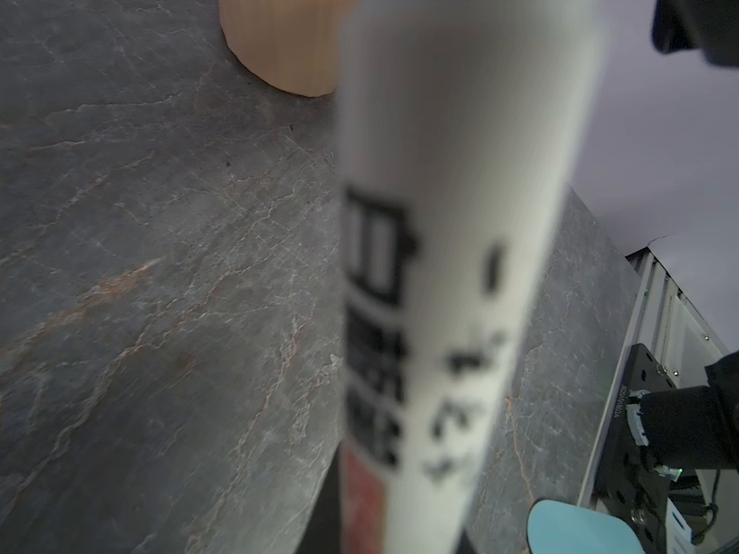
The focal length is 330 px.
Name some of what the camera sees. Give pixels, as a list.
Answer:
- white pen (451,283)

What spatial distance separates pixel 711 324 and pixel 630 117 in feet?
1.162

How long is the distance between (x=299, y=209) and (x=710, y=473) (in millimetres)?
493

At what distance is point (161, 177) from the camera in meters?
0.205

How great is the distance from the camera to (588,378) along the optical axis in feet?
1.068

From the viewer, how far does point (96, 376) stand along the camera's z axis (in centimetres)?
15.7

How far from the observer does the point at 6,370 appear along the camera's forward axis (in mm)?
144

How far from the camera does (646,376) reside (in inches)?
14.40

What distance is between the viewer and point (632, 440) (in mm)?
306

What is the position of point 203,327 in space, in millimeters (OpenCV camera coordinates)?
(-90, 25, 185)

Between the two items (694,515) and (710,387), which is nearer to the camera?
(710,387)

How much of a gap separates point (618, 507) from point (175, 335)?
0.341 m

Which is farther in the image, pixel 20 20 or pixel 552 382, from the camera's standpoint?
pixel 552 382

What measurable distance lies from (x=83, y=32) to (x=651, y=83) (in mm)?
587

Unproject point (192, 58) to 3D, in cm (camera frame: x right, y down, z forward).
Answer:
(-13.2, -15.3, 25.0)

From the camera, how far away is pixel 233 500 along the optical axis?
16.3 centimetres

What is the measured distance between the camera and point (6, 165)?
0.562 feet

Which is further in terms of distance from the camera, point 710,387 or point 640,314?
point 640,314
